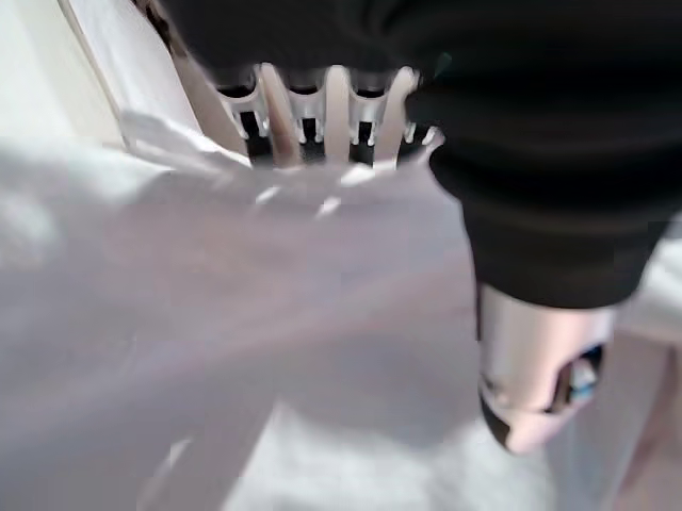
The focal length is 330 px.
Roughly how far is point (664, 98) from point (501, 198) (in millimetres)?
25

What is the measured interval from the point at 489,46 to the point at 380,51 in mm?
26

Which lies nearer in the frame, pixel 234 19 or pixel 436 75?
pixel 436 75

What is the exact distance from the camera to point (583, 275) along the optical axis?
0.235 feet

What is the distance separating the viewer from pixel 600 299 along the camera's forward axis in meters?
0.077

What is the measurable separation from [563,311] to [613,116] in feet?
0.166

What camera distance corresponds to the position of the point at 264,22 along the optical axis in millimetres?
119

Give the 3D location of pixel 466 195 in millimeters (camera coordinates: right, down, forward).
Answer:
(23, -16, 66)

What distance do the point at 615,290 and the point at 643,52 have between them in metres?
0.049

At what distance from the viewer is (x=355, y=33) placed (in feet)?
0.244

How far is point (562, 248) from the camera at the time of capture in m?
0.062

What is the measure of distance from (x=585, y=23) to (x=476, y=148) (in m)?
0.021

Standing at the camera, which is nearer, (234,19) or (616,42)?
(616,42)

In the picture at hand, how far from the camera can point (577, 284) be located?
0.245 ft

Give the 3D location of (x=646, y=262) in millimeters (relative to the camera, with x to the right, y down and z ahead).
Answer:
(62, -2, 70)

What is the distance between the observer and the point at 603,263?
6.4 cm

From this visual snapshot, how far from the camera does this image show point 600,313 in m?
0.085

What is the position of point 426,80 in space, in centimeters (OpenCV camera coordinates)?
(1.4, -3.6, 6.3)

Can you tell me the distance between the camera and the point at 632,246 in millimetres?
59
